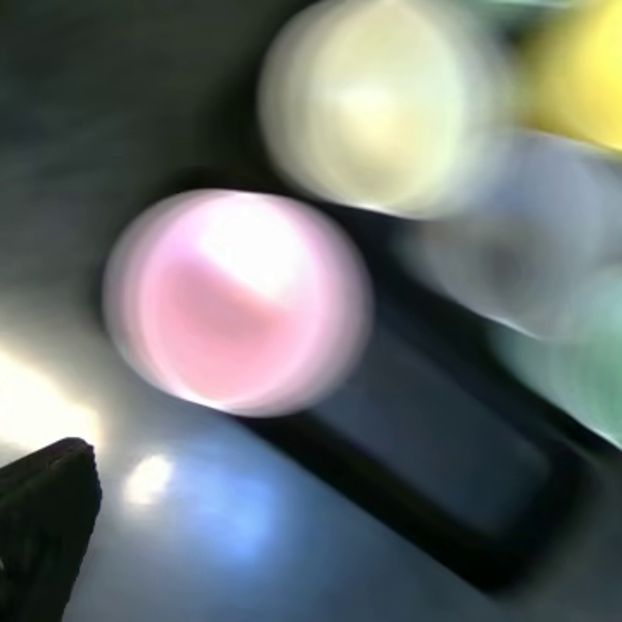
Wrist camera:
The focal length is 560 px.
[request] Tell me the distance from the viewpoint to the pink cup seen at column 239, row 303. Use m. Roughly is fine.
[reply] Somewhere near 0.22 metres.
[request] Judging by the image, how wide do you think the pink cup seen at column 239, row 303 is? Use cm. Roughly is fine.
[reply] 8 centimetres
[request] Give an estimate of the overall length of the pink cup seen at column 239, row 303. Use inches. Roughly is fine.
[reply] around 5 inches
